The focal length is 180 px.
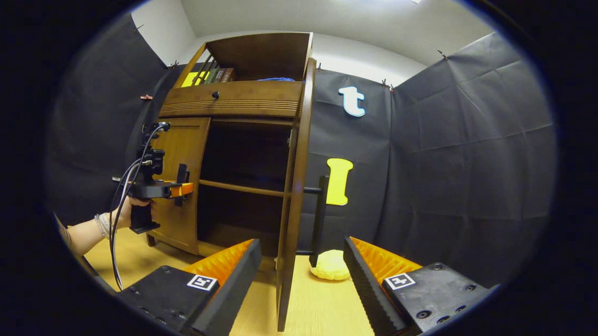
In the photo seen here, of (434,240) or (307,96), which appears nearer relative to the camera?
(307,96)

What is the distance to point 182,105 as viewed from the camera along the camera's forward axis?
48.6 cm

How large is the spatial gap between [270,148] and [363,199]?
0.71 m

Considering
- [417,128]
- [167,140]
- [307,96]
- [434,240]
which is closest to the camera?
[307,96]

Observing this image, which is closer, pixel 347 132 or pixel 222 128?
pixel 222 128

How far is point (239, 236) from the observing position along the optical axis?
2.631 feet

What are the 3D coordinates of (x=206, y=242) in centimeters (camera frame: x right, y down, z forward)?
(-42.5, 39.2, 64.5)

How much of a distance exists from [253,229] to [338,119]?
966 mm

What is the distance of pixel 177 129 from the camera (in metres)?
0.47

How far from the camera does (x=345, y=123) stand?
112.6cm

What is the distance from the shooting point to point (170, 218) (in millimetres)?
447

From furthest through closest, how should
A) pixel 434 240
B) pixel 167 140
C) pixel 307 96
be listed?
pixel 434 240 → pixel 167 140 → pixel 307 96

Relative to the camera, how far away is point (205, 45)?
627mm

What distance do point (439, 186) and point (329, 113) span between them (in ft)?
2.87

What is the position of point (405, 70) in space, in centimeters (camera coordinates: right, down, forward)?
(143.2, -148.1, 163.8)

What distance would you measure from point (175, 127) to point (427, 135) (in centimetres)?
125.5

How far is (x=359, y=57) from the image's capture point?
1.61 m

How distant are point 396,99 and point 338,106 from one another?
0.51m

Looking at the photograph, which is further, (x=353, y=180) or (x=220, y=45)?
(x=353, y=180)

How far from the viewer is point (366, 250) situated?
115 mm

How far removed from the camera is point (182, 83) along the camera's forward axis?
573 millimetres

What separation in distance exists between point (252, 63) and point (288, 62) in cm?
22.9

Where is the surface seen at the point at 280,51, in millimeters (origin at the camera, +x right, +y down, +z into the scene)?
(-107, -728, 752)
